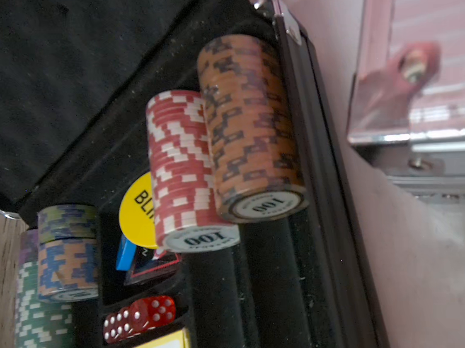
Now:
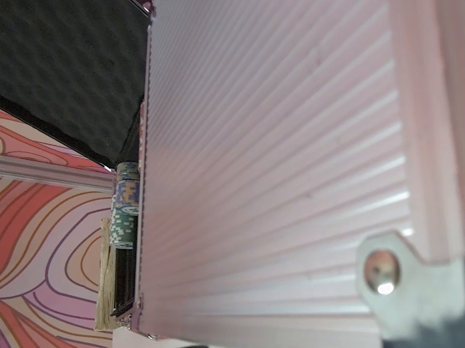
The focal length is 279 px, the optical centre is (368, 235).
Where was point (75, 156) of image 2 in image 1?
out of view
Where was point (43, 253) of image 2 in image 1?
out of view
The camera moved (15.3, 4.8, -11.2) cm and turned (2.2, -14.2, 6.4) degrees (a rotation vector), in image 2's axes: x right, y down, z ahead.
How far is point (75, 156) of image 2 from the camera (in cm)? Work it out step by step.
In image 1: out of view, so can't triangulate
Estimated depth ≈ 64.2 cm
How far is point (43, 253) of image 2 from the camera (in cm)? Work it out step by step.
In image 1: out of view, so can't triangulate
Estimated depth ≈ 62.6 cm
